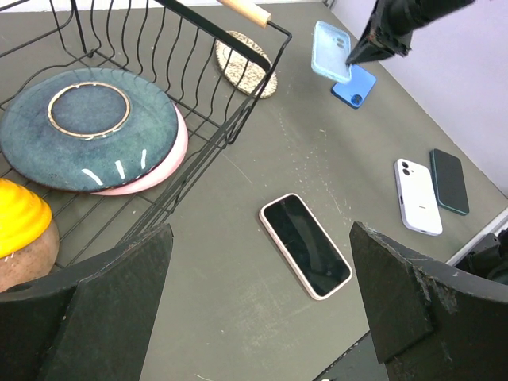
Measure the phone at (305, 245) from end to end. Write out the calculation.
Real size: about 15.3 cm
Edge pixels: (274, 200), (337, 291)
Size in the image = sqrt((337 - 274)^2 + (291 - 200)^2) = 111 px
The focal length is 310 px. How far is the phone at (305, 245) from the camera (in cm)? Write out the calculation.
Distance from the camera = focal length * real size / size in the image = 310 * 15.3 / 111 = 42.7 cm
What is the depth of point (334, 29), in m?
0.627
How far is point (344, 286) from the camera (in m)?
0.437
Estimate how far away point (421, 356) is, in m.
0.083
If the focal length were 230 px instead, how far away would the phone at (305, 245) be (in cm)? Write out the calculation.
Distance from the camera = focal length * real size / size in the image = 230 * 15.3 / 111 = 31.7 cm
